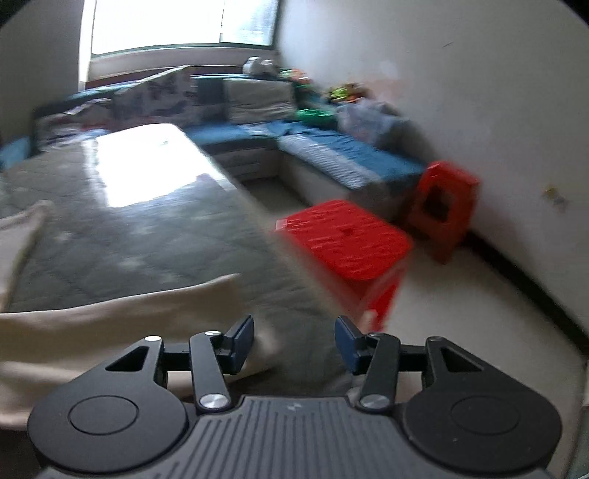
distance camera the sofa at pixel x=331, y=158
(Unit: cm) 142
The surface at x=509, y=286 or the surface at x=321, y=79, which one's closer? surface at x=509, y=286
I wonder if the surface at x=246, y=146 is further away from the camera than the surface at x=483, y=287. Reply YES or NO. YES.
what's the real distance the sofa at pixel x=331, y=158 to the surface at x=160, y=81
(Unit: cm) 135
camera to the surface at x=167, y=163 distance pls
(Unit: cm) 38
Is the surface at x=160, y=81 nearer the camera than the surface at x=266, y=89, or is it the reverse? surface at x=160, y=81
